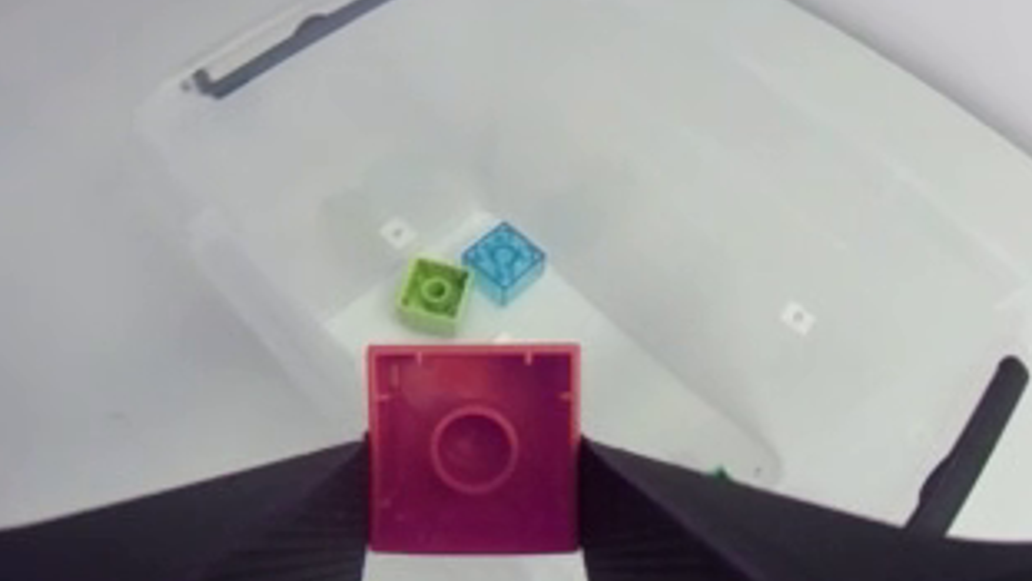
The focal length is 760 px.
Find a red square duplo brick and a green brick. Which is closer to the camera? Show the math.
Red square duplo brick: at (472, 403), depth ≈ 10.4 cm
Green brick: at (436, 283), depth ≈ 38.6 cm
Compare the depths: 10.4 < 38.6
Answer: red square duplo brick
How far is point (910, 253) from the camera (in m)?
0.24
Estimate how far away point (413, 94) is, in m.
0.35
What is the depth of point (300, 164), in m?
0.32
